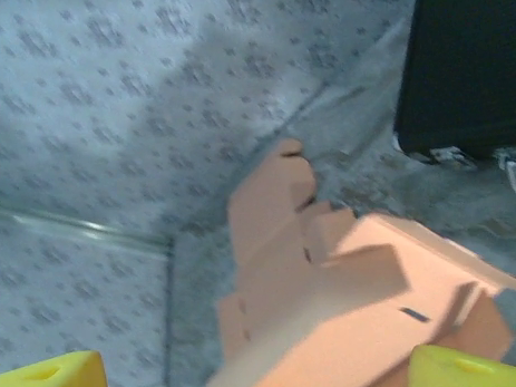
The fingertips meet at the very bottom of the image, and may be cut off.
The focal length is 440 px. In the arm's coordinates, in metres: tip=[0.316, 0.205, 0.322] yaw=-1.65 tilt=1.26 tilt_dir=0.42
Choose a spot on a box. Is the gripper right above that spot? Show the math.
Box: pixel (373, 328)
Where the gripper would land: right of the image
Error right in the image ≈ -0.109 m
Error up in the image ≈ 0.058 m
Image right, in the arm's axes = (cos(yaw), sin(yaw)) = (cos(-1.65), sin(-1.65)) = (-0.079, -0.997)
Image up, in the arm's axes = (-sin(yaw), cos(yaw)) = (0.997, -0.079)
Move = error right · image right + error up · image up = -0.109 · (-0.079, -0.997) + 0.058 · (0.997, -0.079) = (0.066, 0.104) m
New position = tip + move = (0.316, 0.205) + (0.066, 0.104) = (0.382, 0.309) m
Length of the move = √(0.066² + 0.104²) = 0.123 m
Lined up (within 0.02 m)? 0.123 ≥ 0.02, so no
